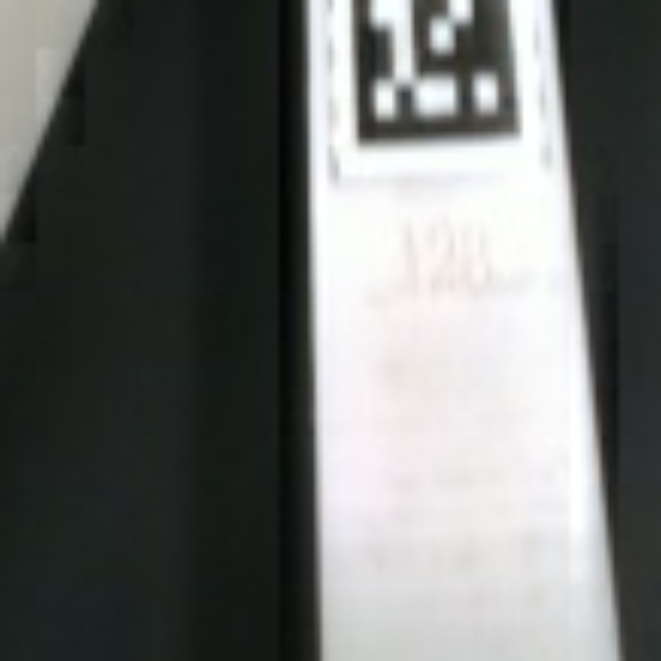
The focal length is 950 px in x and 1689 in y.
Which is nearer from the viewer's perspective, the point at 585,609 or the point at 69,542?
the point at 585,609

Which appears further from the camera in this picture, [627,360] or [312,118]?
[627,360]

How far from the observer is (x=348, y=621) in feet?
0.324

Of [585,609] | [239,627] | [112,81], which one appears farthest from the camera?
[112,81]

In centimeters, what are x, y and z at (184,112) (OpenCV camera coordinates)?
(-2.3, -1.9, 14.8)

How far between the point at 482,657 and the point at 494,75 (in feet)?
0.133

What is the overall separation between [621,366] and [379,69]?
48mm

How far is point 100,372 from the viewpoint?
138mm

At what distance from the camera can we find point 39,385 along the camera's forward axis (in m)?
0.137

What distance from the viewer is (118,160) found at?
146 mm

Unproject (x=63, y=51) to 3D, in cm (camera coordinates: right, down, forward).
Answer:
(-4.1, -2.4, 14.7)

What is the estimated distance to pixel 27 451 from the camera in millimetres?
134

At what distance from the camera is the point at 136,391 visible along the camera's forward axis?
0.137 meters

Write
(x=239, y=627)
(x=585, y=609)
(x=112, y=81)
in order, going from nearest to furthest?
1. (x=585, y=609)
2. (x=239, y=627)
3. (x=112, y=81)

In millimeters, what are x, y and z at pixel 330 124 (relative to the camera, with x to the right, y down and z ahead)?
(0, -14, 114)

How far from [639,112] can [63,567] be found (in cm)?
9.4

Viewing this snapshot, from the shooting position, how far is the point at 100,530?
13.2 centimetres

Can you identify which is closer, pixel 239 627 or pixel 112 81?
pixel 239 627

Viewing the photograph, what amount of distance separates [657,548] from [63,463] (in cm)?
8.2

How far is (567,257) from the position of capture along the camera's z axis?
0.109m

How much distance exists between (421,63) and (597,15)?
0.050 meters

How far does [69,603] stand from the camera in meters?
0.129

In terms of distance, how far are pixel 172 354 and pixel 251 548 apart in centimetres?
2.0
